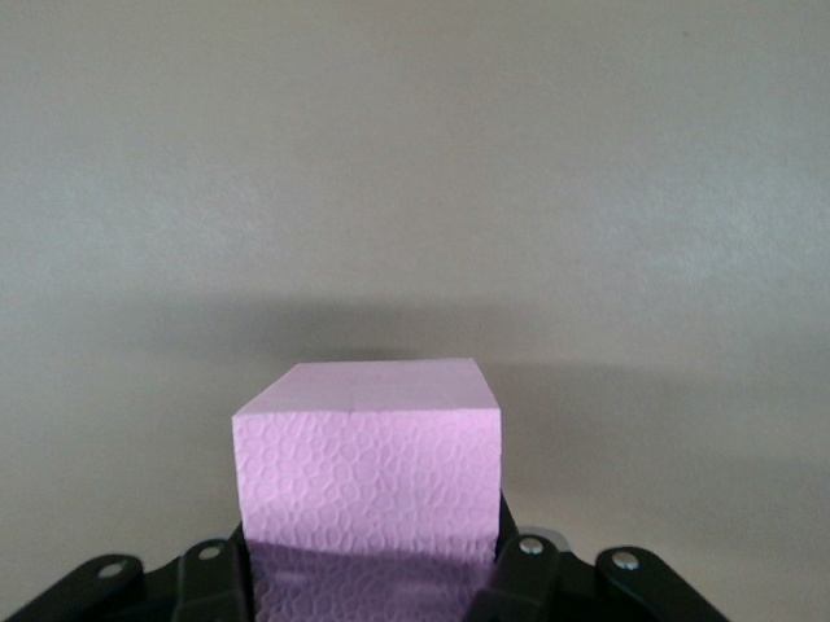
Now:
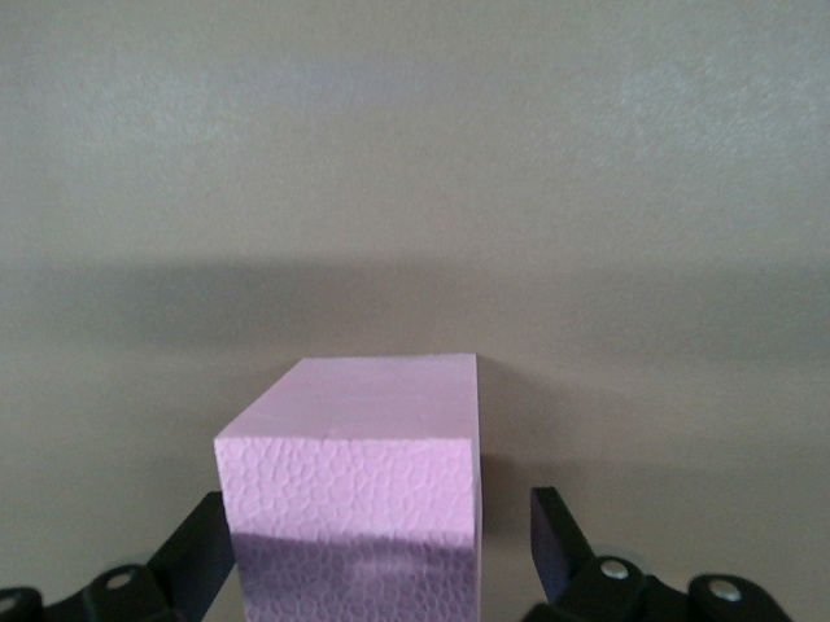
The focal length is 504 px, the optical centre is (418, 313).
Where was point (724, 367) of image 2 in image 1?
out of view
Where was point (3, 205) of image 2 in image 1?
out of view
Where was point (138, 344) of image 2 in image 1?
out of view
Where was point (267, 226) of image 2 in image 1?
[57, 561]
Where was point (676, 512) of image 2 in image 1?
out of view
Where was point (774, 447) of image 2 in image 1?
out of view
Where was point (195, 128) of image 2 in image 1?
[26, 507]
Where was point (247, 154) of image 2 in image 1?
[49, 524]
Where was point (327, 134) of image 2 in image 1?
[88, 520]
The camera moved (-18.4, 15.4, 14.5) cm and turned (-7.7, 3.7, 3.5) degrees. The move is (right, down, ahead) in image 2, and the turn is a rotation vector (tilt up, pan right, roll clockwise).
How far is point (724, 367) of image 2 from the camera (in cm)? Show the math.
In image 1: out of view, so can't triangulate
Estimated depth ~ 15.9 cm
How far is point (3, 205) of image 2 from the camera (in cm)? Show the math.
In image 1: out of view, so can't triangulate
Estimated depth ~ 17.4 cm
